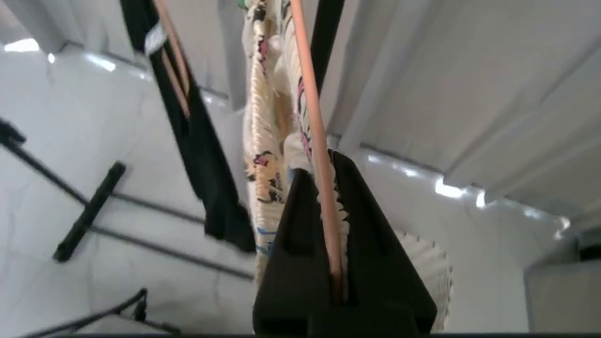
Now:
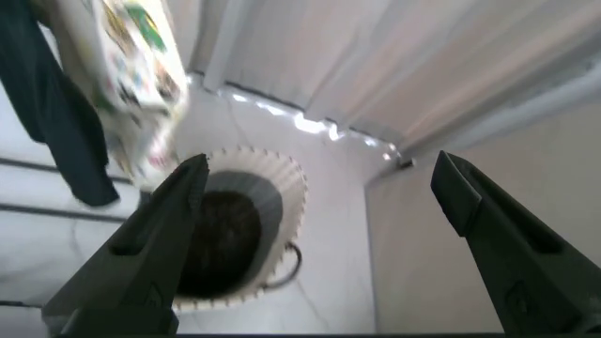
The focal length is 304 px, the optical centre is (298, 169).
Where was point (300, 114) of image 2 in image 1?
[441, 178]
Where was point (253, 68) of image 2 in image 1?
[390, 131]
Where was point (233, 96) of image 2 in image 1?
[368, 158]
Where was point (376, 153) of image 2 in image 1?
[541, 228]
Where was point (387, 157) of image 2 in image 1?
[558, 235]
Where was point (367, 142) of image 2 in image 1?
[527, 212]
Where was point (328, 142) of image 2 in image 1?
[472, 209]
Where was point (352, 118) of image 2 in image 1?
[508, 189]
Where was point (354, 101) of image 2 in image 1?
[512, 168]
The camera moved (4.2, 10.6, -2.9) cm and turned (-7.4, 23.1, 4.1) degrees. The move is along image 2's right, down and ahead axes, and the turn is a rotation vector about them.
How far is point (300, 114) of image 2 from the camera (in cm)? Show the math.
Same point in image 1: (441, 178)
Lens distortion: small
With the camera's turn undone = (441, 178) rotated by (7.4, -23.1, -4.1) degrees = (308, 134)
Shift in y = 134 − 114 = 20 px
Pixels from centre = 134 − 169 = -35 px
Depth = (focal length × move down − pixels from centre × move ahead) / shift = (304 × 10.6 − (-35) × (-2.9)) / 20 = (3222.4 − 101.5) / 20 = 3120.9 / 20 = 156.0 cm
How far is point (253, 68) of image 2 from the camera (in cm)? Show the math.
Same point in image 1: (390, 131)
Lens distortion: small
With the camera's turn undone = (390, 131) rotated by (7.4, -23.1, -4.1) degrees = (261, 90)
Shift in y = 90 − 68 = 22 px
Pixels from centre = 90 − 169 = -79 px
Depth = (focal length × move down − pixels from centre × move ahead) / shift = (304 × 10.6 − (-79) × (-2.9)) / 22 = (3222.4 − 229.1) / 22 = 2993.3 / 22 = 136.1 cm
